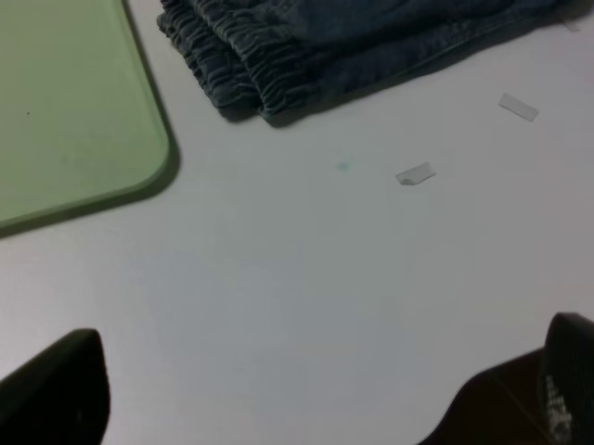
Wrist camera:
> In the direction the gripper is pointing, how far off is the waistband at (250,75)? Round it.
26 cm
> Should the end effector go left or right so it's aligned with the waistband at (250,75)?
left
